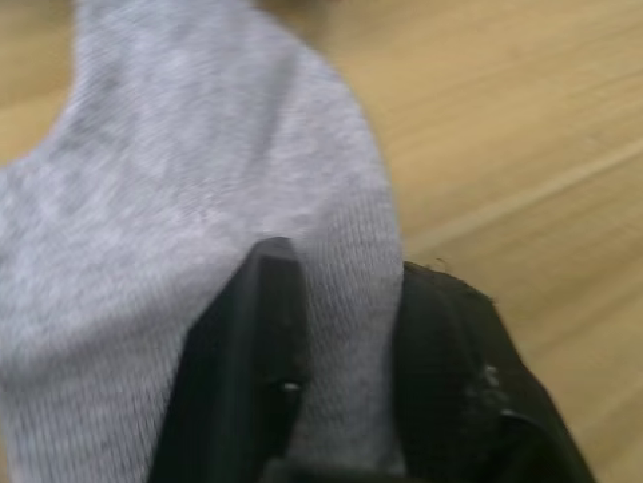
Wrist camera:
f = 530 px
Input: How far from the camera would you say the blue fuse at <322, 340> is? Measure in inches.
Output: The camera can't see the blue fuse from here.
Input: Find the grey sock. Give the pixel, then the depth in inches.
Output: <185, 187>, 4.1 in
